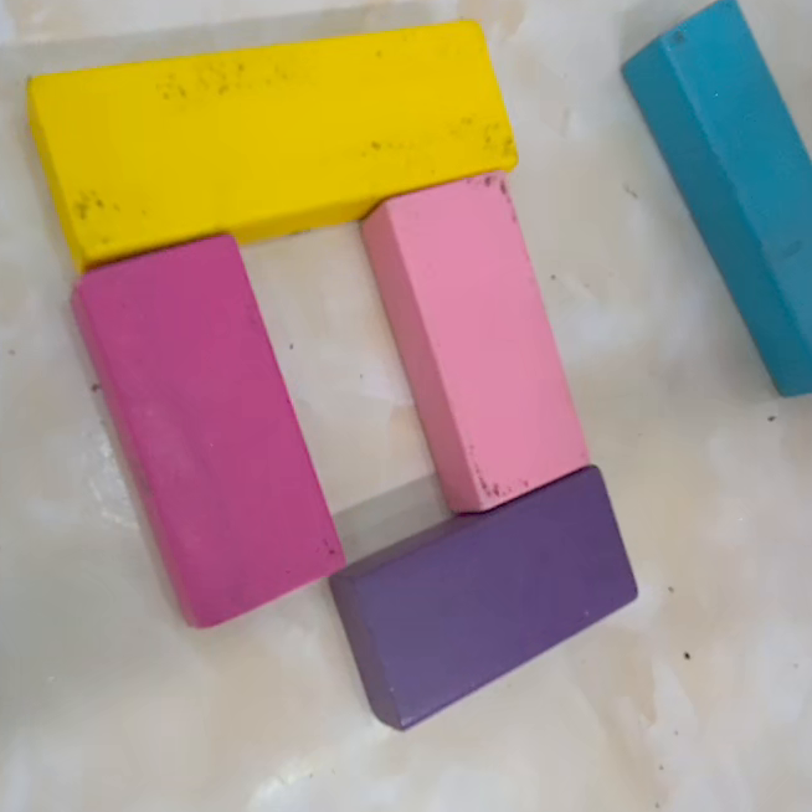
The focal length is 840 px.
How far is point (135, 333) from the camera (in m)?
0.139
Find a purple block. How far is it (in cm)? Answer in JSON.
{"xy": [487, 589], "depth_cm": 16.2}
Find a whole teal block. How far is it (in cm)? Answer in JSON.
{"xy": [702, 81], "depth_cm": 19.5}
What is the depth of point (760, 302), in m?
0.206
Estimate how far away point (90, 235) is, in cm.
13.7
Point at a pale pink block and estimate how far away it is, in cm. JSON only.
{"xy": [445, 236], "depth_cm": 16.4}
